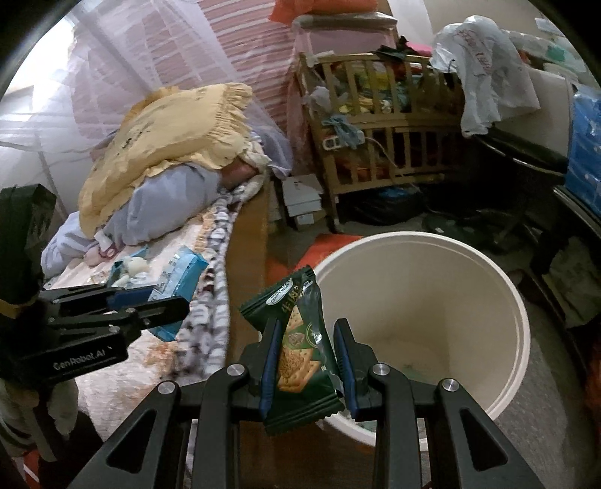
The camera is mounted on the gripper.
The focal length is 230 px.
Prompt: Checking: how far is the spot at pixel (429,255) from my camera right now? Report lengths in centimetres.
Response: 30.0

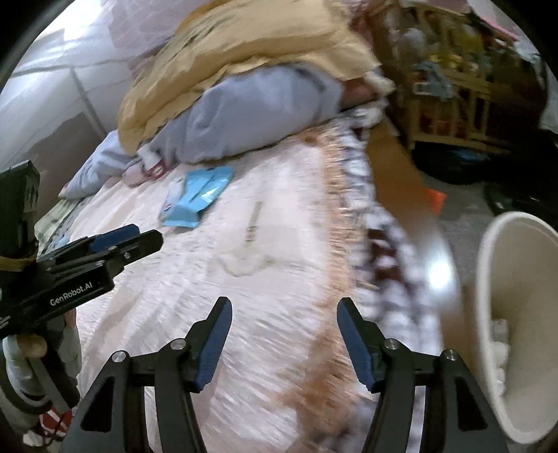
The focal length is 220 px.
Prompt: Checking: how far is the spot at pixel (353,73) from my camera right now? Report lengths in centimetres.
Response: 22.8

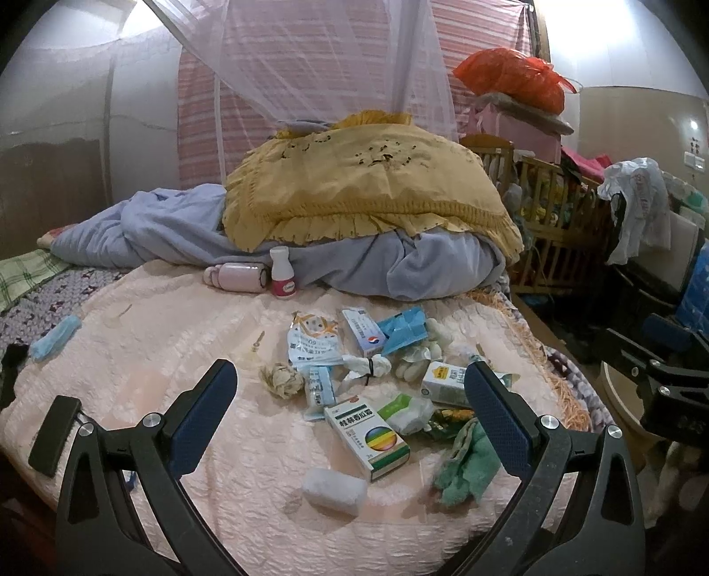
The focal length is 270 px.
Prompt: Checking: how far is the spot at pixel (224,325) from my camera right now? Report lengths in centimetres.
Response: 44.1

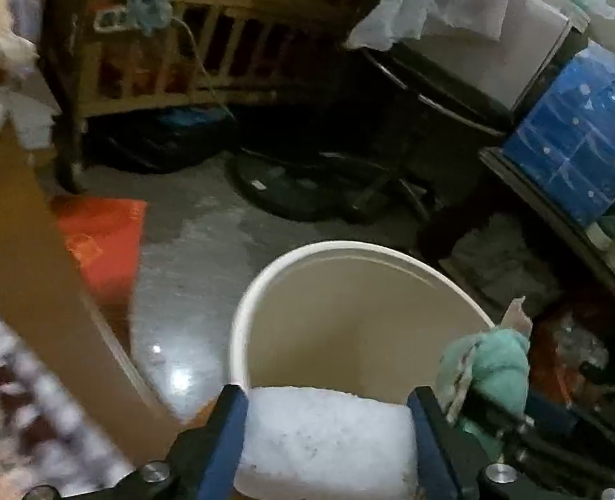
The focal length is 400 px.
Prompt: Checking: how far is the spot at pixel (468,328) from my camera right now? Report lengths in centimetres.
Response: 36.2

